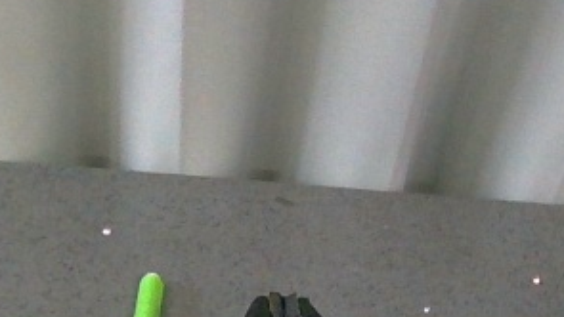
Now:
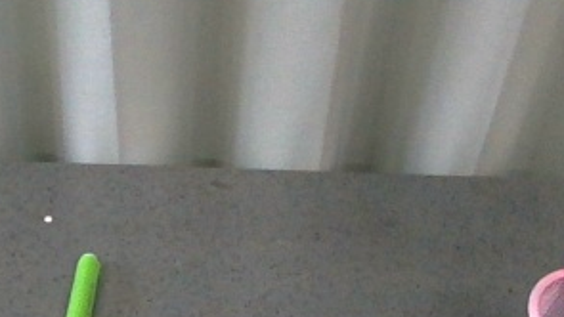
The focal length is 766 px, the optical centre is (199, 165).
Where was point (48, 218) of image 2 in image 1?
[107, 230]
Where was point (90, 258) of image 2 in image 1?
[154, 278]
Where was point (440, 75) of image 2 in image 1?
[526, 96]
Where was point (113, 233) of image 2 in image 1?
[175, 250]
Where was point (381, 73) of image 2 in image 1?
[461, 91]
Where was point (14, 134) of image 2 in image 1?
[69, 137]
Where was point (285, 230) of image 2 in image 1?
[356, 254]
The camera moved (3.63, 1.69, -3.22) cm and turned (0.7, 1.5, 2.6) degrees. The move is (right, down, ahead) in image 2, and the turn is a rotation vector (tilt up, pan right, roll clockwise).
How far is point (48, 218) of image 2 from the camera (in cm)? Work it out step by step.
Match in image 1: (107, 230)
Lens distortion: small
Corrected for the turn = (107, 230) rotated by (-0.7, -1.5, -2.6) degrees = (90, 244)
Parallax in x = 90 - 48 = 42 px
Pixels from centre = 90 - 199 = -109 px
Depth = (focal length * move right - pixels from centre * move ahead) / parallax = (766 * 3.63 - (-109) * (-3.22)) / 42 = (2780.58 - 350.98) / 42 = 2429.6 / 42 = 57.8 cm
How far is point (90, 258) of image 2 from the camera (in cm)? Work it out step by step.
Match in image 1: (154, 278)
Lens distortion: small
Corrected for the turn = (154, 278) rotated by (-0.7, -1.5, -2.6) degrees = (139, 290)
Parallax in x = 139 - 90 = 49 px
Pixels from centre = 139 - 199 = -60 px
Depth = (focal length * move right - pixels from centre * move ahead) / parallax = (766 * 3.63 - (-60) * (-3.22)) / 49 = (2780.58 - 193.2) / 49 = 2587.38 / 49 = 52.8 cm
